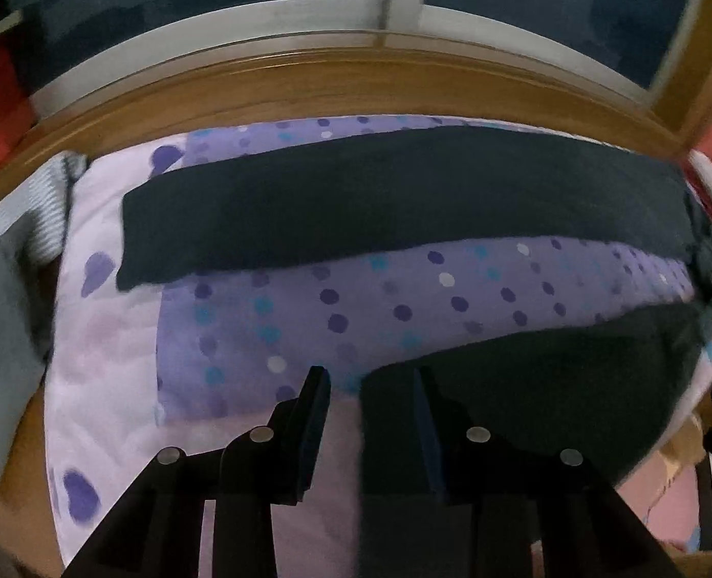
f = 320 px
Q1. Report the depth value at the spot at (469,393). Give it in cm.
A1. Its depth is about 16.4 cm.

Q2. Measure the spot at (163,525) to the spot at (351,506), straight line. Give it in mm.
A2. Around 115 mm, point to point.

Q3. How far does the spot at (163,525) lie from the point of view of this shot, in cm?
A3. It's roughly 4.4 cm from the lens.

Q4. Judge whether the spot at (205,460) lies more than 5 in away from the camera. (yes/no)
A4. No.

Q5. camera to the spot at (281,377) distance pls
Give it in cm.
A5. It's 16.6 cm away.

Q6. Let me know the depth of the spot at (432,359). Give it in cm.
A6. 17.6 cm or so.

